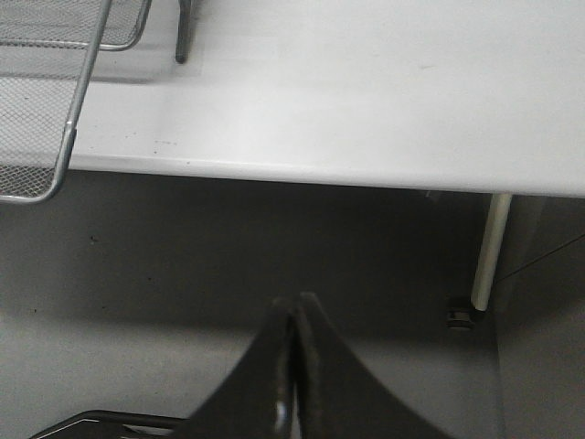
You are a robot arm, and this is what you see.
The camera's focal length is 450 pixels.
Please report the distance between the lens and pixel column 420, row 404.
Answer: 99.2 cm
Judging from the image, how far is pixel column 420, row 404 from pixel column 52, row 288?
Answer: 90.7 cm
how far is pixel column 35, row 314 from pixel column 176, row 163 in real life
Answer: 89.9 cm
Depth estimate for pixel column 368, row 184, please.
Answer: 41.1 cm
So how far away from us is pixel column 176, row 163 in this picture?
Answer: 41.0 cm
Any idea how far pixel column 368, row 184 is from pixel column 160, row 250?
Answer: 84.2 cm
Quick one: how much further out is pixel column 52, row 288 than pixel column 400, row 130?
Answer: 69.3 cm
